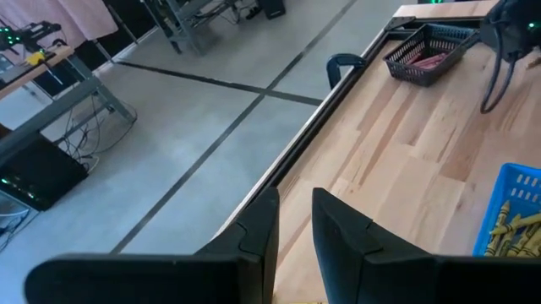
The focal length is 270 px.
If the gripper is at the image centre, which way, left or right, must it move in the image to get away from the blue basket at (517,188)? left
Suppose the image is mirrored across its horizontal midline. Is the yellow crayon at (521,243) then left or right of centre? right
